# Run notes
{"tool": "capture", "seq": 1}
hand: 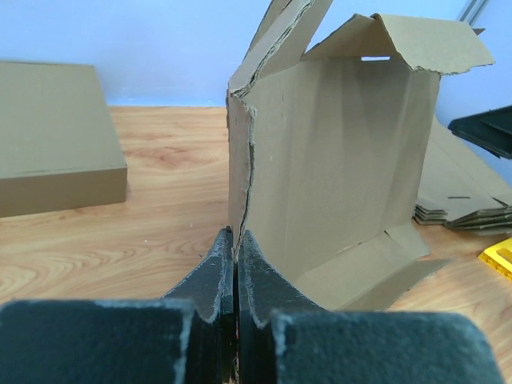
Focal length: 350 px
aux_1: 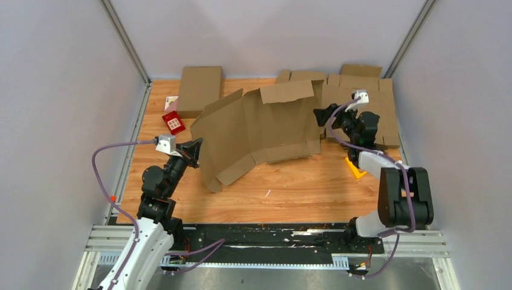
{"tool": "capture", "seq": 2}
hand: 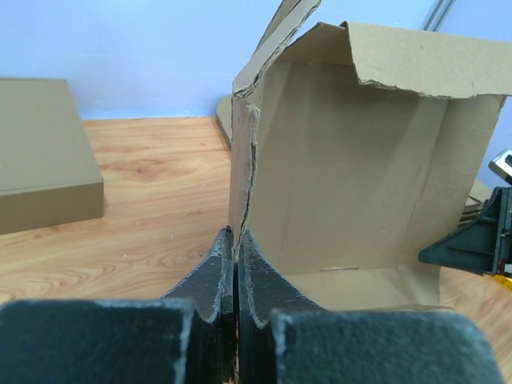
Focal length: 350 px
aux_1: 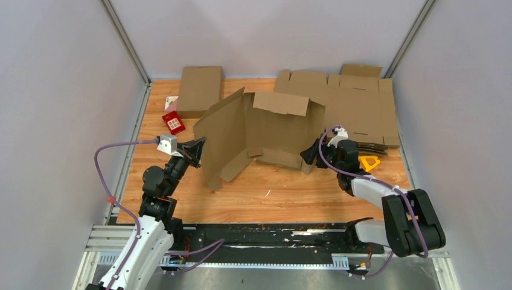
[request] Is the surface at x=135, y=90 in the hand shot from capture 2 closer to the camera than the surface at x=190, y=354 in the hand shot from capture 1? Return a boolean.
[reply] False
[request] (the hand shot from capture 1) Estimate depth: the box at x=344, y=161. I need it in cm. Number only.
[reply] 38.2
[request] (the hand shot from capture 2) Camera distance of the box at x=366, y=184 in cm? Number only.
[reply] 40.0
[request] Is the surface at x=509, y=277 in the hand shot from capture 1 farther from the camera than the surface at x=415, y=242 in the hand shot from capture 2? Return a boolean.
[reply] True
